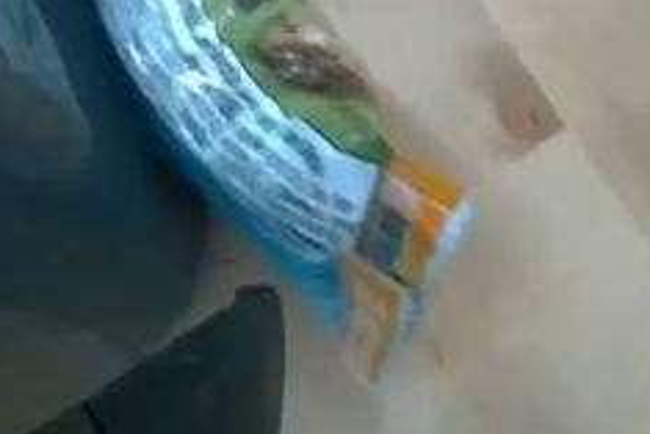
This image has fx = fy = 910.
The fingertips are 30 mm off the tabletop.
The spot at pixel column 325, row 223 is 23 mm above the tabletop.
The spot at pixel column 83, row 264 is 18 mm above the tabletop.
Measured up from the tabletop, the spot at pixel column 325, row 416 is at 0 mm.
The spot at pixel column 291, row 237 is 21 mm above the tabletop.
